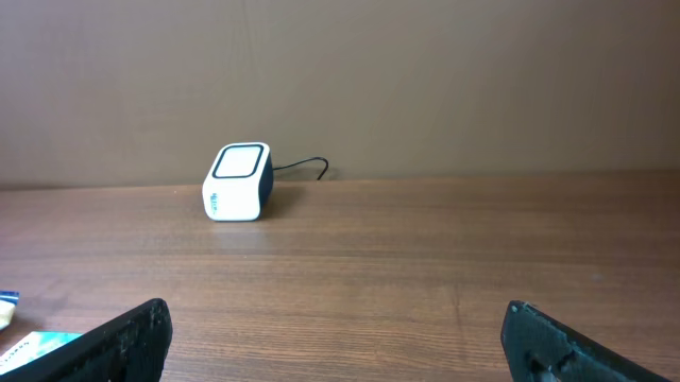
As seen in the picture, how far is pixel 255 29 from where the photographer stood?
1.786 ft

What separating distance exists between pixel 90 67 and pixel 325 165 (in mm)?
452

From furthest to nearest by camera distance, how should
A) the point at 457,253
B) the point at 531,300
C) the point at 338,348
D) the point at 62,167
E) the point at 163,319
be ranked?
1. the point at 62,167
2. the point at 457,253
3. the point at 531,300
4. the point at 338,348
5. the point at 163,319

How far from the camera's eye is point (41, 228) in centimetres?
56.2

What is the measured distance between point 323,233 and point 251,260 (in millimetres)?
103

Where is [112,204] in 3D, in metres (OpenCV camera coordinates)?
(-0.411, 0.026, 0.625)

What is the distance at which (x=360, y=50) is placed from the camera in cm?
54.0

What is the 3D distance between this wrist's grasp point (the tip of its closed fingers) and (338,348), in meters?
0.234

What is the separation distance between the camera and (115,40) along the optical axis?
0.579m

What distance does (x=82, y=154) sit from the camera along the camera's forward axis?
691mm

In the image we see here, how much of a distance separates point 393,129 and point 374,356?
391 millimetres

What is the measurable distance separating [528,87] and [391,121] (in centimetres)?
21.7

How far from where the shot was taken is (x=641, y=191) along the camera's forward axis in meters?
0.505

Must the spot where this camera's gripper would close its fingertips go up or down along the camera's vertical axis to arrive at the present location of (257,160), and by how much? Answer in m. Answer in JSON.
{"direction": "up", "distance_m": 0.081}

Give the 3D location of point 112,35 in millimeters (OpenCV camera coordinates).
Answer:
(-380, -261, 576)

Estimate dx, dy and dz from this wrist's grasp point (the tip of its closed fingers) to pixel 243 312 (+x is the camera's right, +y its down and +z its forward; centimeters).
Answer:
(-9.5, 9.1, 25.8)

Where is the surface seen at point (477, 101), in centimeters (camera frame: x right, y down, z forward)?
(22.7, -14.3, 55.3)

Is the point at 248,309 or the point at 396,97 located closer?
the point at 248,309

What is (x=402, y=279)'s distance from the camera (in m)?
0.379

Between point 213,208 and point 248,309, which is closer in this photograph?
point 248,309

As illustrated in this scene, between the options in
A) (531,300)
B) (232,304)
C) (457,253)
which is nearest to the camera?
(531,300)

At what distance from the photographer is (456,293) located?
1.154ft

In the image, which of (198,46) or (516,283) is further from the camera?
(198,46)

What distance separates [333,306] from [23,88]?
2.362ft

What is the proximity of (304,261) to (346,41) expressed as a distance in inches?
13.53

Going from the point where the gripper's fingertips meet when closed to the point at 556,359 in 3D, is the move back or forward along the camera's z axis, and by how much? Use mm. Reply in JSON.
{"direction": "back", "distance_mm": 22}

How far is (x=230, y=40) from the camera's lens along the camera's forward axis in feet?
1.830
